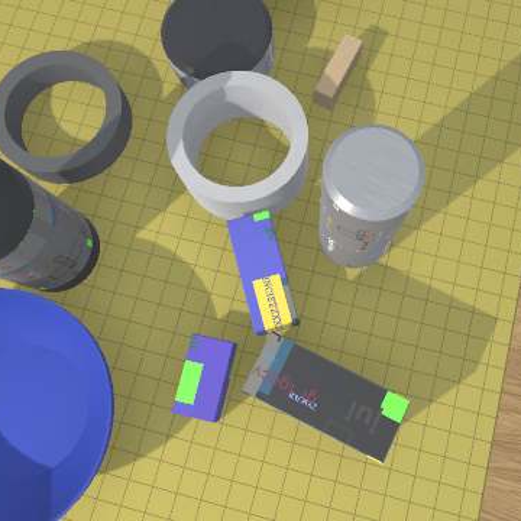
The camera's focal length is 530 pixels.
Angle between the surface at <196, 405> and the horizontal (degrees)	0
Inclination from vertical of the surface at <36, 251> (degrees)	0
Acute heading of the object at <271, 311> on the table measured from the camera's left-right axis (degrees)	75
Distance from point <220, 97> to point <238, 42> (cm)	4.7
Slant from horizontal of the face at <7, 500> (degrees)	45
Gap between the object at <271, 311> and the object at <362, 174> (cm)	3.1
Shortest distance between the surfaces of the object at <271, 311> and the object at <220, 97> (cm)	0.5
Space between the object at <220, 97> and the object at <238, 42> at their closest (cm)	0.4
